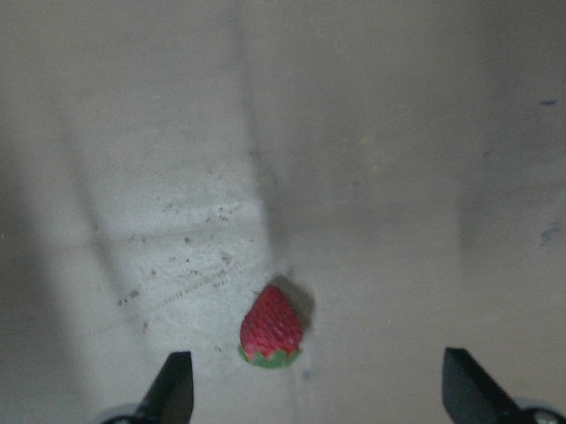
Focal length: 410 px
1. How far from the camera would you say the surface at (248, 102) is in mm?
189
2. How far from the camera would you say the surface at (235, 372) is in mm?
215
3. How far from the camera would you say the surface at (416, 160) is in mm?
190
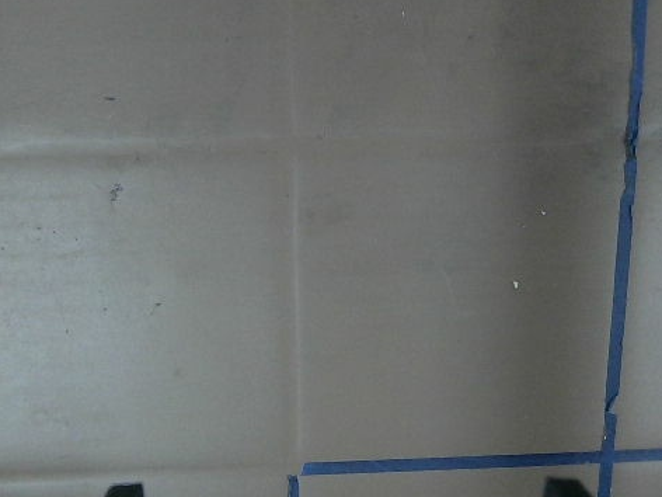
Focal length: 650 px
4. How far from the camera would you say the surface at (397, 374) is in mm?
474
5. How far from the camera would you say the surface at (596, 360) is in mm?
486
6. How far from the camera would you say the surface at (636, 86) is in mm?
453
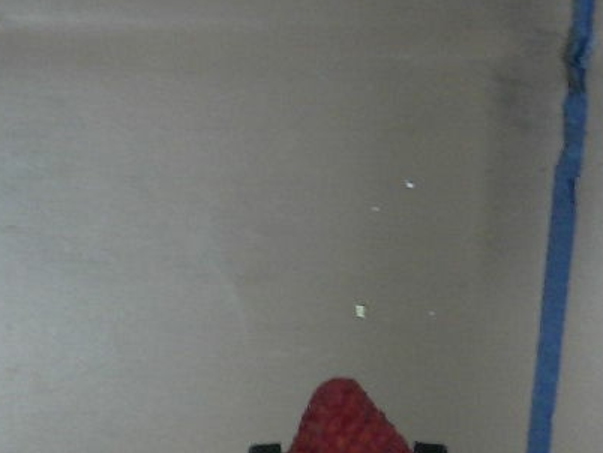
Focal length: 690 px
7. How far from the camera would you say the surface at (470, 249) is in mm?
271
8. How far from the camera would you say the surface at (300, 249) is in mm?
270
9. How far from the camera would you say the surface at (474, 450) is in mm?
290
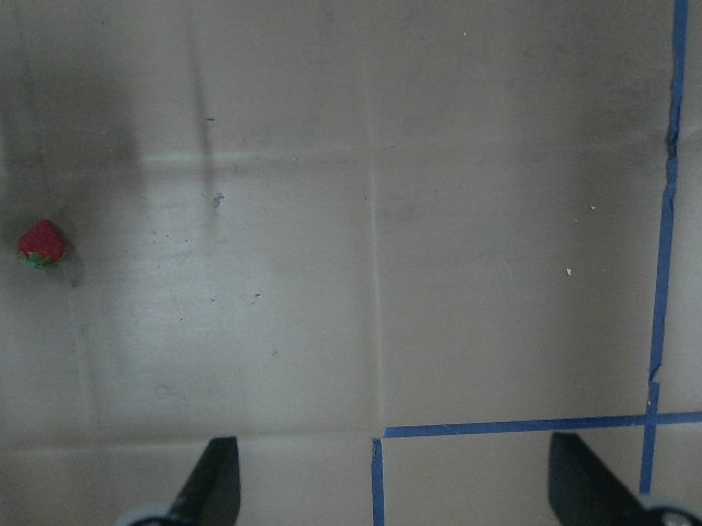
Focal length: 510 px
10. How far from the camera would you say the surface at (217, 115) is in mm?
386
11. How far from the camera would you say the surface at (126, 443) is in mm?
442
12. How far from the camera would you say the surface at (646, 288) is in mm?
414
